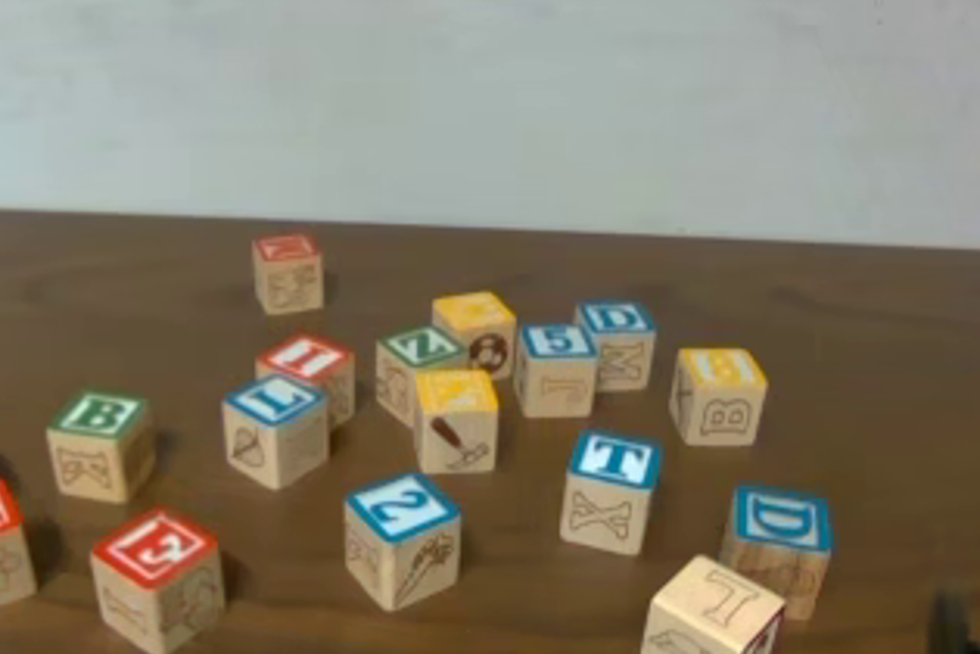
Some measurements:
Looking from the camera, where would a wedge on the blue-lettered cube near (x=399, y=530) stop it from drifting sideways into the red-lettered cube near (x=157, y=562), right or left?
left
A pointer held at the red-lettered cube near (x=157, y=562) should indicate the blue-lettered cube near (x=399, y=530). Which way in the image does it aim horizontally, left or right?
right
